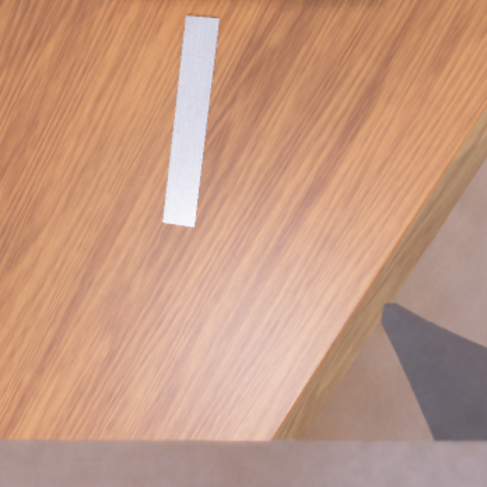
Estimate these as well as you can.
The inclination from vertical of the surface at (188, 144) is 90°.
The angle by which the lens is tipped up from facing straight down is 9°.
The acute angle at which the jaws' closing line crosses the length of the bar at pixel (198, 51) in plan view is 83°.
